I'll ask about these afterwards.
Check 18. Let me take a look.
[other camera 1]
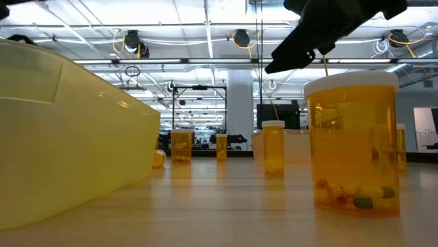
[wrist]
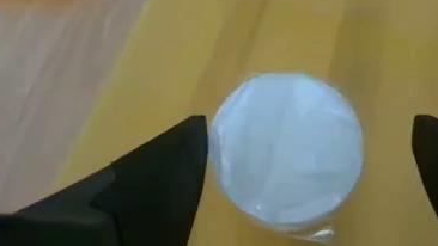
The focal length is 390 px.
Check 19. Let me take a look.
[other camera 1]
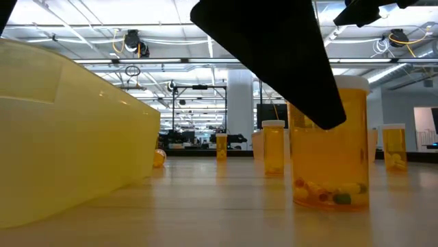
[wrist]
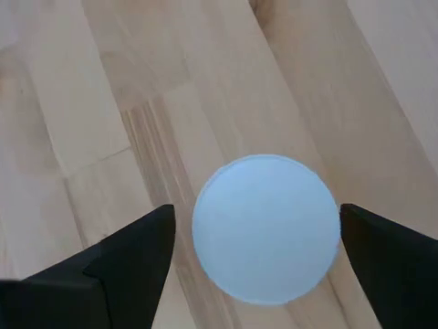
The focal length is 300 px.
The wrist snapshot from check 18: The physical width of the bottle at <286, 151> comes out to 5 cm.
